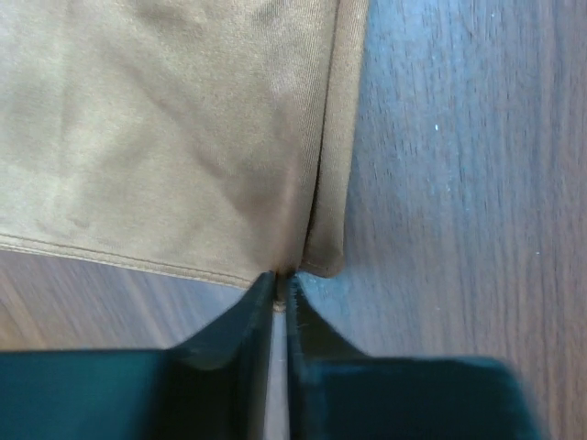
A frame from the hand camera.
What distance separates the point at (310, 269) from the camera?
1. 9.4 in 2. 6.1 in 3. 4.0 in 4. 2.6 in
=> 2. 6.1 in
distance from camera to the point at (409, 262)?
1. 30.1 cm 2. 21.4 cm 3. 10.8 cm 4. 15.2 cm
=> 4. 15.2 cm
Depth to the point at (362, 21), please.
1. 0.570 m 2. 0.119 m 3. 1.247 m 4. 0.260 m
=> 2. 0.119 m
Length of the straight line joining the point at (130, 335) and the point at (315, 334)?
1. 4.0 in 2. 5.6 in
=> 2. 5.6 in
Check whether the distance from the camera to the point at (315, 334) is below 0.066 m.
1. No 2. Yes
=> 1. No
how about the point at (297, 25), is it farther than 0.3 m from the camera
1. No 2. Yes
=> 1. No
